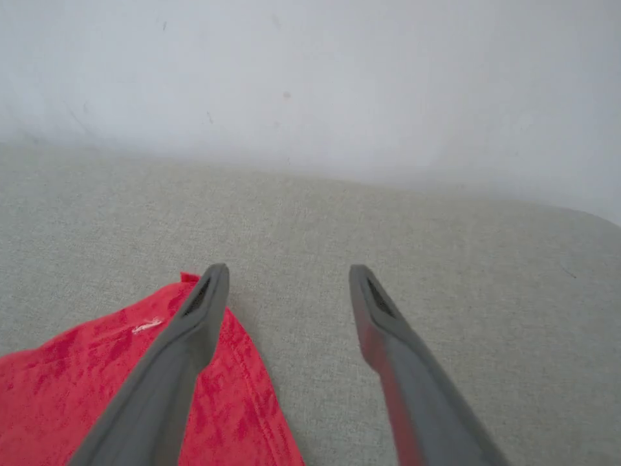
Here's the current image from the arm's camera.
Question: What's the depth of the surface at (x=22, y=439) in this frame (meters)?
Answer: ~0.198 m

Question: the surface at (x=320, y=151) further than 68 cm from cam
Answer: no

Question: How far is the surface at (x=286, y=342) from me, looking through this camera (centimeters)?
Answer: ~25.3 cm

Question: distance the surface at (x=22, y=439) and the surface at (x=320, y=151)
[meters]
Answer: ~0.444 m

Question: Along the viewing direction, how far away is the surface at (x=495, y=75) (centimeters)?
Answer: ~35.6 cm

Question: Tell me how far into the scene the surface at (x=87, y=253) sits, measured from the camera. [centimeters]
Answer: ~30.2 cm

